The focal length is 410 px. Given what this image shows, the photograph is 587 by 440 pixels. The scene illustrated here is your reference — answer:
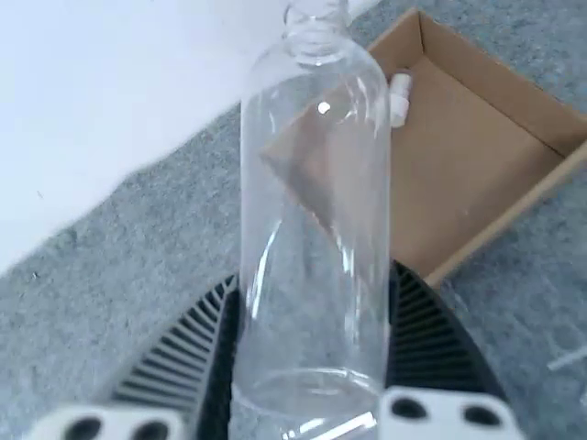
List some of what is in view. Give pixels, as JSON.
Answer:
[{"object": "clear bottle", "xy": [312, 174]}]

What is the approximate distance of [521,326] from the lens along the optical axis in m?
0.296

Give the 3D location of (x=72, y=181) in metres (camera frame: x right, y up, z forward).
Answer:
(-0.245, 0.046, 0.465)

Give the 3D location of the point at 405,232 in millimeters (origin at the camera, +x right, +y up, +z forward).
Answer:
(97, -8, 352)

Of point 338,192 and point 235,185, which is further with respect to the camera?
point 235,185

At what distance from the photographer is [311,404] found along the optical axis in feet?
0.430

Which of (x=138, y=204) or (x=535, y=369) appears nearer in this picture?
(x=535, y=369)

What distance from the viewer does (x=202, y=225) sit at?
422 millimetres

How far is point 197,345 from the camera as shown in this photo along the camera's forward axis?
110 mm

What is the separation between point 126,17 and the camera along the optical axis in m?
0.355

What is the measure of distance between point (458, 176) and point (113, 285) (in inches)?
14.11

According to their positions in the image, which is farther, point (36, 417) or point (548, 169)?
point (36, 417)

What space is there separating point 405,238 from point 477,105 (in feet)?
0.441

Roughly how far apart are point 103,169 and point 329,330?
41.3cm

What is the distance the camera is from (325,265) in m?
0.135

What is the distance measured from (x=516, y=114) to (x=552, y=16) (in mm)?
98

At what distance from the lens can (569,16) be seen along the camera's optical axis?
0.349 meters

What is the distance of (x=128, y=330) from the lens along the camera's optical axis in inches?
16.43
